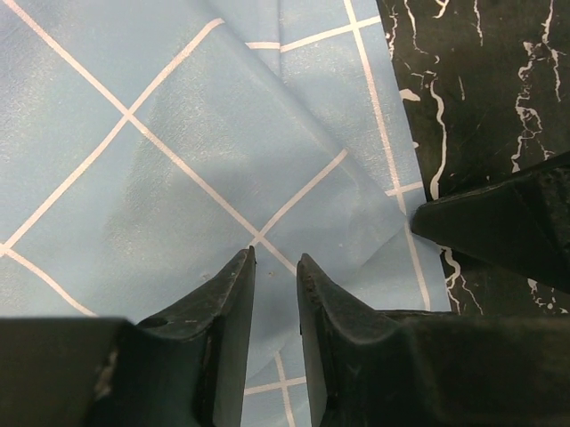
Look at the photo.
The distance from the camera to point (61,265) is 0.162m.
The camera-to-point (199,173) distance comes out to 0.166m.
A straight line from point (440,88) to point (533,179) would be 0.065m long.
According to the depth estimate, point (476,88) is 0.171m from the camera.
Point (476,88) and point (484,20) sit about 0.032m from each other.
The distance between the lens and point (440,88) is 0.171m.
